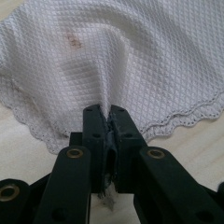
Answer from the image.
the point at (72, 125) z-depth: 0.098m.
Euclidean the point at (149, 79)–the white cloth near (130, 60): 0.016m.
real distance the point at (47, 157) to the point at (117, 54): 0.069m.
